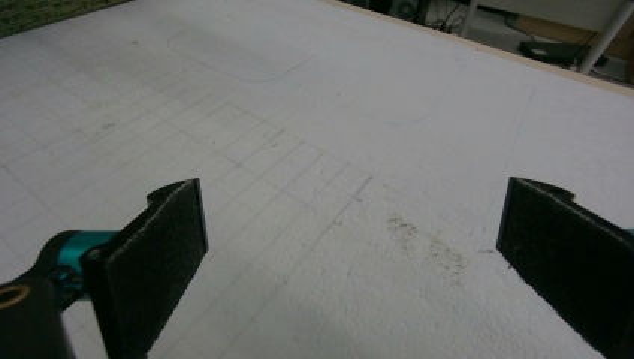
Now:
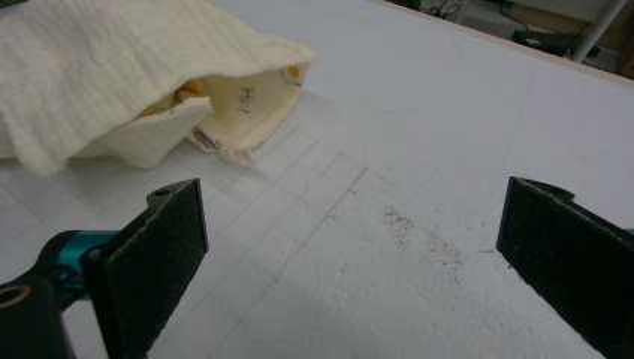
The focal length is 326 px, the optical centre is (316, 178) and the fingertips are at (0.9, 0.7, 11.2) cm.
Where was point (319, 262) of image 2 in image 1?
[326, 266]
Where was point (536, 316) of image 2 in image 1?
[535, 317]
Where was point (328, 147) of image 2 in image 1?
[334, 157]
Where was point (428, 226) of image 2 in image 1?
[431, 232]
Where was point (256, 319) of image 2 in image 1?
[267, 318]
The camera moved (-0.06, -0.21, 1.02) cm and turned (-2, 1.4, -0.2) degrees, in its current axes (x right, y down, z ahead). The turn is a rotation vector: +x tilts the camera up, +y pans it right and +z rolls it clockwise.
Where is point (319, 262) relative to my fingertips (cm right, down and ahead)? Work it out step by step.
In image 1: (326, 266)
Lens distortion: small
Corrected for the turn = (326, 266) rotated by (2, -1.4, 0.2) degrees = (318, 254)
Shift in y = 254 - 262 = -8 px, too small to triangulate
Depth by eye ~ 16.5 cm
Right of the camera = (x - centre x) * depth / focal length = (319 - 316) * 16.5 / 326 = 0.2 cm
Down from the camera = (y - centre y) * depth / focal length = (262 - 178) * 16.5 / 326 = 4.3 cm
From the fingertips = (right, down, depth) - fingertips = (0.2, 4.3, 16.5) - (0.9, 0.7, 11.2) = (-0.7, 3.6, 5.3) cm
Is that point where the fingertips would close? no
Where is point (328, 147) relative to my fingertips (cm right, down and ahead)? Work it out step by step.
In image 1: (334, 157)
Lens distortion: small
Corrected for the turn = (334, 157) rotated by (2, -1.4, 0.2) degrees = (326, 146)
Shift in x = 326 - 328 = -2 px, too small to triangulate
Depth by eye ~ 22.3 cm
Right of the camera = (x - centre x) * depth / focal length = (328 - 316) * 22.3 / 326 = 0.8 cm
Down from the camera = (y - centre y) * depth / focal length = (147 - 178) * 22.3 / 326 = -2.1 cm
From the fingertips = (right, down, depth) - fingertips = (0.8, -2.1, 22.3) - (0.9, 0.7, 11.2) = (-0.1, -2.8, 11.1) cm
Is that point where the fingertips would close? no
